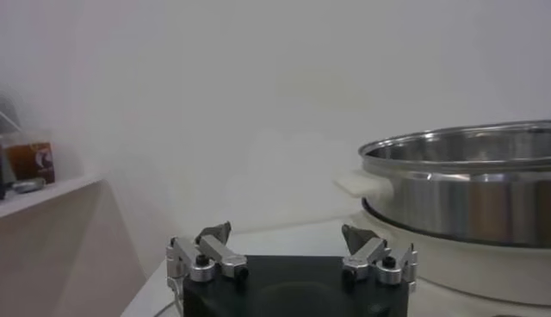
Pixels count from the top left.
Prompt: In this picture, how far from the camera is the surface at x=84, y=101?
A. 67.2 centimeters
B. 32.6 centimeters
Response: A.

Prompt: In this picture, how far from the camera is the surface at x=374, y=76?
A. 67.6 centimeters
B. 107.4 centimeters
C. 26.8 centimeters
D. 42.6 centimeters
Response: A.

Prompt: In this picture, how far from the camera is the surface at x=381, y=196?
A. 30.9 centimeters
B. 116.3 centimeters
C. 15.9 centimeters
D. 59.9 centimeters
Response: A.

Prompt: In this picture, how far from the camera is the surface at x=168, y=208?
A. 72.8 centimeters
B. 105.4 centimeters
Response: A.

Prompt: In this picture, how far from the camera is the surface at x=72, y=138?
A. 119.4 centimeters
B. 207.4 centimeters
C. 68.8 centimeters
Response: C.

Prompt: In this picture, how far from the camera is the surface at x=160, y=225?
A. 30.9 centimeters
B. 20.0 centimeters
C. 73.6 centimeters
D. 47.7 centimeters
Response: C.

